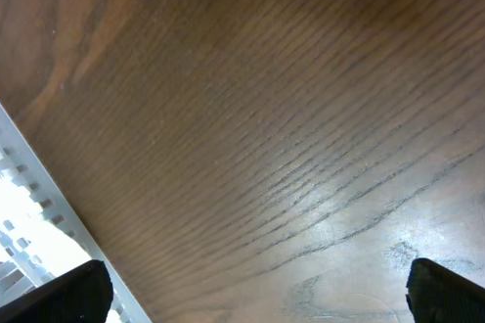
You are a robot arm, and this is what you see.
The left-right offset of the white basket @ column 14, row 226 with respect to the end effector is 15.1 cm left.
